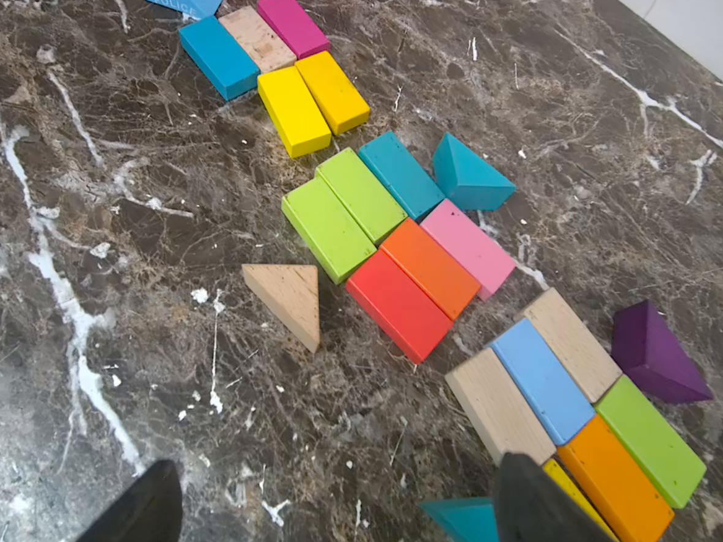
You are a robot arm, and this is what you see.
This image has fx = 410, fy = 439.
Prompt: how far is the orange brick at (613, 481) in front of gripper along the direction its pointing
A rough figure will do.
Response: approx. 0.08 m

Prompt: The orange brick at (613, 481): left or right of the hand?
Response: right

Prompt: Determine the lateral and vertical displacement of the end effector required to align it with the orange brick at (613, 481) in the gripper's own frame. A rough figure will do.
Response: right by 0.14 m and down by 0.11 m

